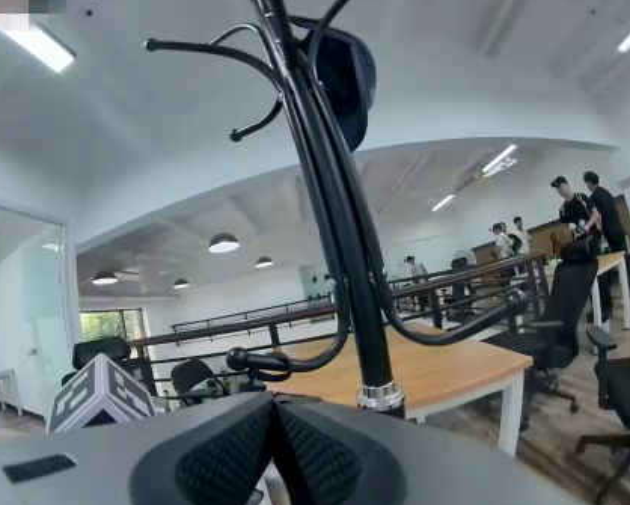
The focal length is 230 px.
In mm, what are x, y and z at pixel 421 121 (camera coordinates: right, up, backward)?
(1004, 1210, -1958)

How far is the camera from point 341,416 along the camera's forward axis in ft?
0.246

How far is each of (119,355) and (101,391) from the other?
1.443 metres

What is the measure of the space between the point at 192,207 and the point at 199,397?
5.262 ft

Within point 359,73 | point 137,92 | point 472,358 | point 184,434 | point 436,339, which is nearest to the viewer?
point 184,434

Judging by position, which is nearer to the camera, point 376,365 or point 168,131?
point 376,365

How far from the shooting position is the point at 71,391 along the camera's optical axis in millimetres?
87

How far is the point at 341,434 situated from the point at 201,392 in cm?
121.2

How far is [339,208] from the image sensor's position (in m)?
0.234

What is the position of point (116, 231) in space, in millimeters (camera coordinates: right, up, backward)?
(-1939, 265, -1751)

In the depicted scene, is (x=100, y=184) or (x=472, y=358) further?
(x=100, y=184)

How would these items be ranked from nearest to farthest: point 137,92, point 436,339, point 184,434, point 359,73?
point 184,434, point 436,339, point 359,73, point 137,92

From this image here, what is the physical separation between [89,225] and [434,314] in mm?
3397

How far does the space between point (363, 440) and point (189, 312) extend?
4.975 metres

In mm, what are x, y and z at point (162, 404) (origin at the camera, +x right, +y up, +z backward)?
(-138, -141, -152)

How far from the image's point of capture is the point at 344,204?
23.5cm

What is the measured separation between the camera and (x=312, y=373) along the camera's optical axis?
0.908 m

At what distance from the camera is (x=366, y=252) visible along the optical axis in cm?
22.9

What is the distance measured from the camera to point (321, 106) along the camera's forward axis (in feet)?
0.839

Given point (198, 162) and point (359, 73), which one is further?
point (198, 162)

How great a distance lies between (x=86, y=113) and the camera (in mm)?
1422

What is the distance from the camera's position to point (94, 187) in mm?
1774

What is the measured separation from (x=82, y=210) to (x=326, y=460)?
3.107 metres
